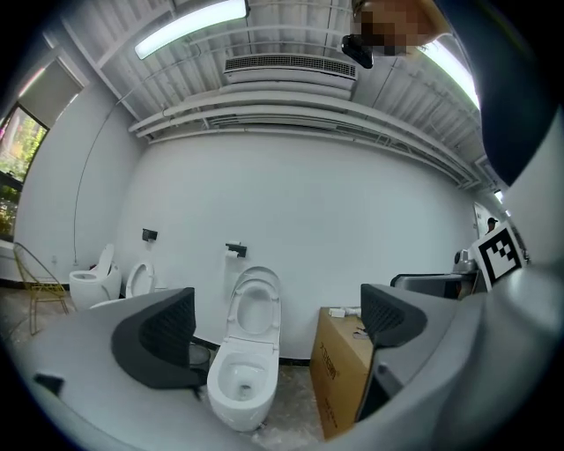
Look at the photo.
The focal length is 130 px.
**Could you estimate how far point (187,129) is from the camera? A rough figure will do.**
150 cm

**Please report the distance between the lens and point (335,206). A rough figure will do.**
124 cm

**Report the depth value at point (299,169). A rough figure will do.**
135 cm

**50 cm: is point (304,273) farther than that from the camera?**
Yes

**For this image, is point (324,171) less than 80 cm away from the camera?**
No

